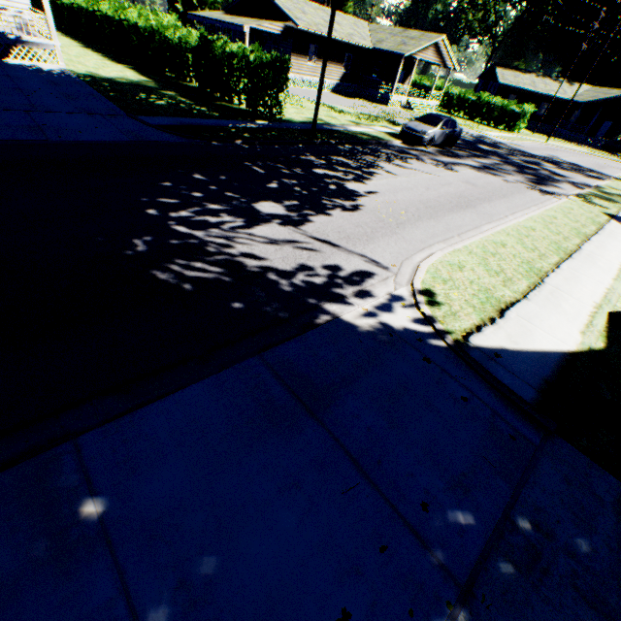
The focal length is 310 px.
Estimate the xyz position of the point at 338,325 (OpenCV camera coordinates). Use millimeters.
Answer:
(447, 243, 5016)

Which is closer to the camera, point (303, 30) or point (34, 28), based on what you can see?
point (34, 28)

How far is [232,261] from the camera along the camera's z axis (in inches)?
230

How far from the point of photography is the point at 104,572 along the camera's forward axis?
2.33m

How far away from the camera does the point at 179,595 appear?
2.32 meters

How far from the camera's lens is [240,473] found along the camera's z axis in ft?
9.91

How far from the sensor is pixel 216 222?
6875 mm

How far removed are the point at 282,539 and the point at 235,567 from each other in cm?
43

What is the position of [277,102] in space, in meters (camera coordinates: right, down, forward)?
(-1.62, -10.36, 15.45)

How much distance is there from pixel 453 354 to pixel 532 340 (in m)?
1.82

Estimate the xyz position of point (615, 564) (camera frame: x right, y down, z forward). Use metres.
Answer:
(3.06, 2.54, 3.11)

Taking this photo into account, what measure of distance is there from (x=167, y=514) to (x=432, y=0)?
10837 centimetres

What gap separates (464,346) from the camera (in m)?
5.08

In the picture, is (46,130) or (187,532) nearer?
(187,532)

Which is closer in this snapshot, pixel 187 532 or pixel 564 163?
pixel 187 532

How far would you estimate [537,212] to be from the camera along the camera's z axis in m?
12.1

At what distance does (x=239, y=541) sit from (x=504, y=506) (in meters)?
2.78

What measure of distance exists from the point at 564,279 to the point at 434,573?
26.1ft

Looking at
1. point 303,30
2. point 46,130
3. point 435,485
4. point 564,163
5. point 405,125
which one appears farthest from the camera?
point 303,30

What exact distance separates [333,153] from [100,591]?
48.1 ft

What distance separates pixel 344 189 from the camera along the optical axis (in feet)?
33.6

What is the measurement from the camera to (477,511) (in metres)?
3.24

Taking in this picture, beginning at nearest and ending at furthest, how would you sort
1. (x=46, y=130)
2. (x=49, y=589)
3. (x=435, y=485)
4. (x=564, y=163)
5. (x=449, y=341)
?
(x=49, y=589)
(x=435, y=485)
(x=449, y=341)
(x=46, y=130)
(x=564, y=163)
